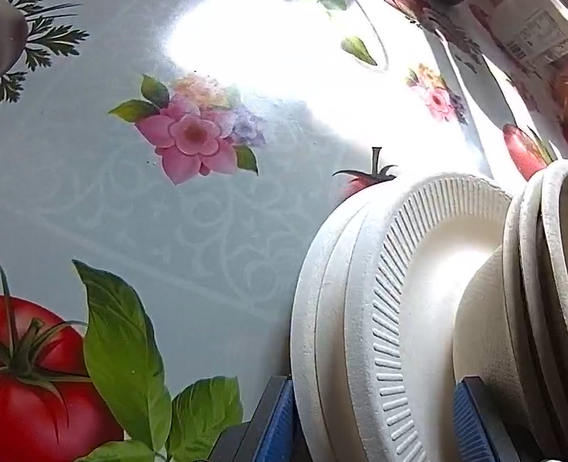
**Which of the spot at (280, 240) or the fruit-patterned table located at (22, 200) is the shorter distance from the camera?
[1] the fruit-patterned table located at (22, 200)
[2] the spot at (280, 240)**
1

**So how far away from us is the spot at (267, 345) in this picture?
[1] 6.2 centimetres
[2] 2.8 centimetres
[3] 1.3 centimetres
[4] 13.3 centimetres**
4

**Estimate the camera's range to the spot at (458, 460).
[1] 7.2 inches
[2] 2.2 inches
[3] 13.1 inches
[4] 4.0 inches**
4

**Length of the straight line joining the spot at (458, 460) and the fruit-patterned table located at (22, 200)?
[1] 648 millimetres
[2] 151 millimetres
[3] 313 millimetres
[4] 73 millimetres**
2

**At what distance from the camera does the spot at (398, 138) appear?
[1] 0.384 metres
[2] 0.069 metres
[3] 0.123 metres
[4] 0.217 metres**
4

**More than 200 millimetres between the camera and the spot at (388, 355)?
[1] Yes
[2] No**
2

